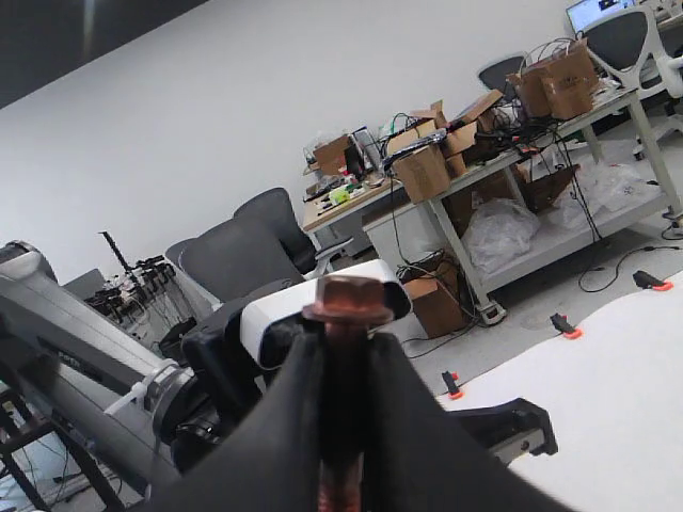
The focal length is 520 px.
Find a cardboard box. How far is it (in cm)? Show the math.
Pixel: (425, 176)
Edges: (413, 152), (435, 195)
Size in pixels = √((435 − 413)² + (195 − 152)²) = 48 px
Actual size ≈ 20.4 cm
Distance from the camera = focal length × actual size ÷ size in pixels = 520 × 20.4 ÷ 48 = 221.0 cm
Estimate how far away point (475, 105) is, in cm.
245.6
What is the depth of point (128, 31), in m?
3.446
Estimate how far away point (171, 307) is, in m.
3.628
